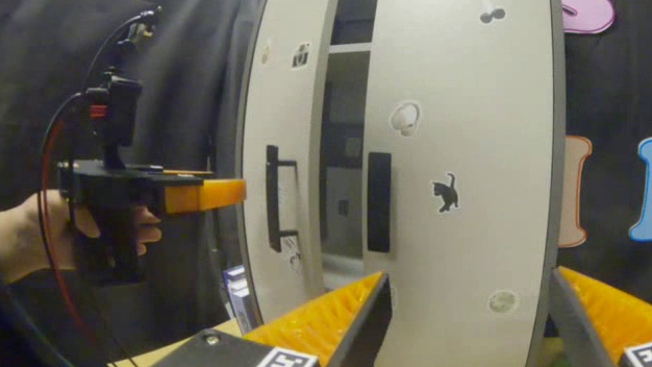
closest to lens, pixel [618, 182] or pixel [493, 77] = pixel [493, 77]
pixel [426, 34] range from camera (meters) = 0.417
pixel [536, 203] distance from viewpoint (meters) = 0.364
